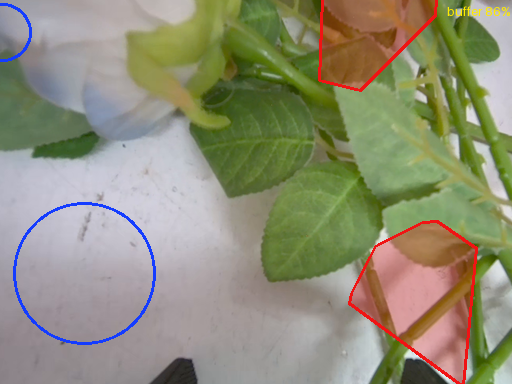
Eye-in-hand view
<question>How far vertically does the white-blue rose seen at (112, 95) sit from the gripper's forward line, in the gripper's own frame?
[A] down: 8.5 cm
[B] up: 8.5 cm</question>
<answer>B</answer>
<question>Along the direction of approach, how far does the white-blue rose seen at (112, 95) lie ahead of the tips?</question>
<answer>1.6 cm</answer>
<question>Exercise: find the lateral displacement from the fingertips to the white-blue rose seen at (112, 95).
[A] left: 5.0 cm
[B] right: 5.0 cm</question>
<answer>A</answer>
